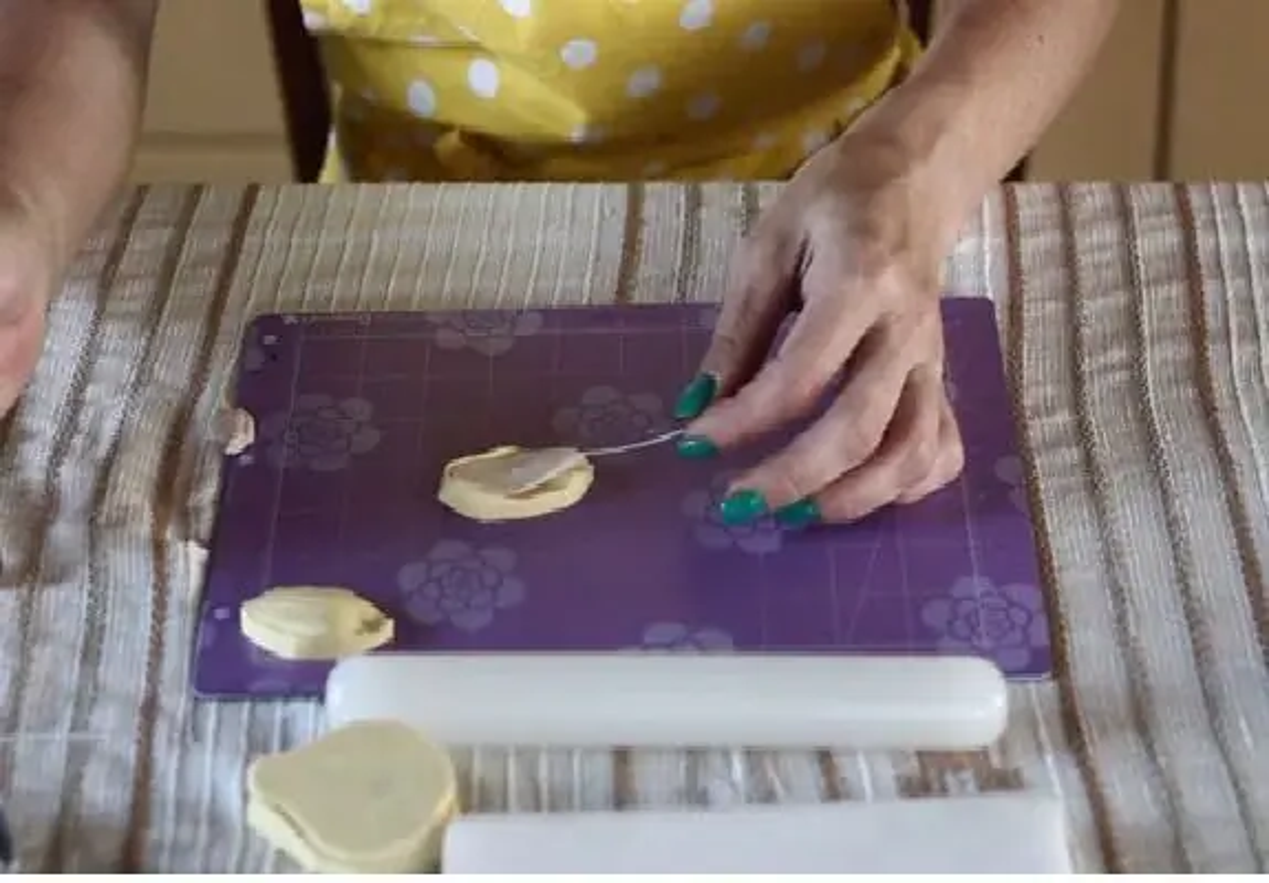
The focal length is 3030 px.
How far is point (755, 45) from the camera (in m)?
1.392
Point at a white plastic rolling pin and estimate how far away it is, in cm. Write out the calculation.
Position in the image: (678, 700)
Edge pixels: (327, 694), (1003, 707)
Size in pixels = sqrt((1003 - 327)**2 + (707 - 694)**2) = 676 px
True size ~ 23.1 cm
Depth = focal length * true size / size in pixels = 3030 * 23.1 / 676 = 103.5 cm
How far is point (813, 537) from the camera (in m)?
1.115
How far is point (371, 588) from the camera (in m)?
1.099
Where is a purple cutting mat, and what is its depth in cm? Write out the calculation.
Position in the image: (619, 537)
Edge pixels: (228, 471), (1029, 544)
Size in pixels = sqrt((1029 - 228)**2 + (544 - 471)**2) = 804 px
True size ~ 29.8 cm
Depth = focal length * true size / size in pixels = 3030 * 29.8 / 804 = 112.3 cm
